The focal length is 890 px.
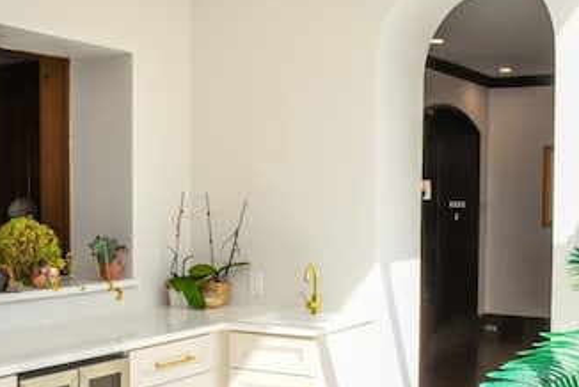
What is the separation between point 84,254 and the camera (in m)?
4.31

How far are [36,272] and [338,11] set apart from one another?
1.82 m

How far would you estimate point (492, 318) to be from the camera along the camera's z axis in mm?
9183

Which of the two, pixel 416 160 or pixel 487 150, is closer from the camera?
pixel 416 160

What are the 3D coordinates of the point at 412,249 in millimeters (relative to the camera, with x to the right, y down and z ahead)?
(626, 286, 4540)

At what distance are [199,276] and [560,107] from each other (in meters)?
1.80

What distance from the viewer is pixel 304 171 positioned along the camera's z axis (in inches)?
169

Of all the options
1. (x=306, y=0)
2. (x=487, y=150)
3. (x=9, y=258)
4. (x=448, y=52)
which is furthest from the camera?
(x=487, y=150)

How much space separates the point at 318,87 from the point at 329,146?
0.28 metres

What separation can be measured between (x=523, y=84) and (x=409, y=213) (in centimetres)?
512

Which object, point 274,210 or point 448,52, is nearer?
point 274,210

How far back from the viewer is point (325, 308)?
422 cm

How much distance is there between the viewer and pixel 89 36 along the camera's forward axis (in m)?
3.99

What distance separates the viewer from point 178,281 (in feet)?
13.9

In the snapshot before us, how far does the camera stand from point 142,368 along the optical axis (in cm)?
338

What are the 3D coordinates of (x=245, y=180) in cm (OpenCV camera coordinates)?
(-22, -6, 444)

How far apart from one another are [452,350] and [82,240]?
13.6 ft

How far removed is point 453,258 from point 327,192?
5309 mm

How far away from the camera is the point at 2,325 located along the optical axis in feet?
11.5

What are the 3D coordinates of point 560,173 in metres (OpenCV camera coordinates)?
(1.11, -0.08, 3.72)

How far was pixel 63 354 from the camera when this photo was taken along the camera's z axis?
3000 millimetres

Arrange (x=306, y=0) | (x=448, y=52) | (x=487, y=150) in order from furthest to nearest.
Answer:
(x=487, y=150), (x=448, y=52), (x=306, y=0)

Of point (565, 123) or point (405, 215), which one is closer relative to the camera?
point (565, 123)
